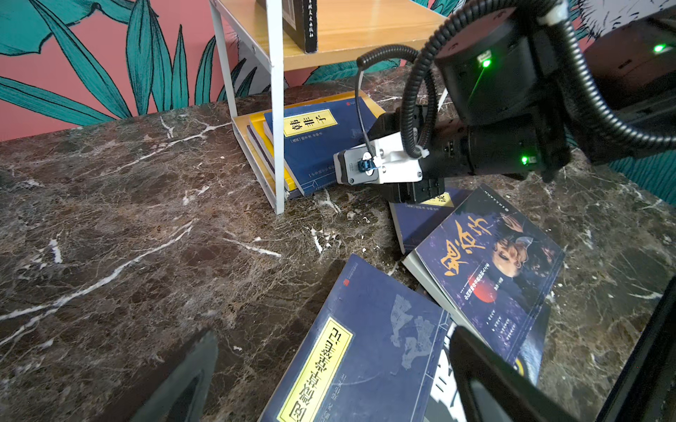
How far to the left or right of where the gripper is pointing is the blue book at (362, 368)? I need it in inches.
1.3 inches to the right

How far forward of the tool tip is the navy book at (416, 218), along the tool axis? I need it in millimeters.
248 millimeters

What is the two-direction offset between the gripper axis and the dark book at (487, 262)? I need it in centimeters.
20.7 centimeters to the right, 11.6 centimeters down

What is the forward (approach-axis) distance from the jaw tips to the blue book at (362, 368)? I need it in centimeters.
8.1 centimeters

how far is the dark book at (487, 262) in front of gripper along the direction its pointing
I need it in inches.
7.1 inches

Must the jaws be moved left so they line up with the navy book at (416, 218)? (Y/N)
N

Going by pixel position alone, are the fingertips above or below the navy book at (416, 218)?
below

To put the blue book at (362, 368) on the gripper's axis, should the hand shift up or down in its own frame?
down

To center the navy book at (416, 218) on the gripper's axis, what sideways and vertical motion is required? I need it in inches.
5.3 inches to the right, 3.6 inches down

